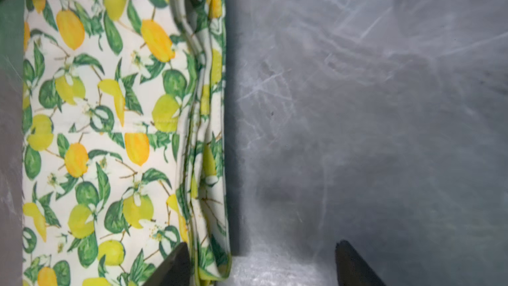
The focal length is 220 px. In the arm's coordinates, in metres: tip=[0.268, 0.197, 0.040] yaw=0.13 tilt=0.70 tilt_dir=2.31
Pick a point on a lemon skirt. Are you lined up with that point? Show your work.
Lemon skirt: pixel (125, 36)
Spot straight below the gripper: (284, 228)
Offset right in the image ~ -0.082 m
Offset up in the image ~ 0.101 m
Image right, in the arm's axes = (cos(yaw), sin(yaw)) = (cos(0.13), sin(0.13)) = (0.992, 0.130)
Image up, in the arm's axes = (-sin(yaw), cos(yaw)) = (-0.130, 0.992)
Move = offset right * image right + offset up * image up = -0.082 * (0.992, 0.130) + 0.101 * (-0.130, 0.992) = (-0.094, 0.090) m
Target = tip + move = (0.268, 0.197) + (-0.094, 0.090) = (0.174, 0.287) m
Length of the move = sqrt((-0.094)**2 + 0.090**2) = 0.130 m
Lined up (within 0.02 m)? 0.130 >= 0.02, so no
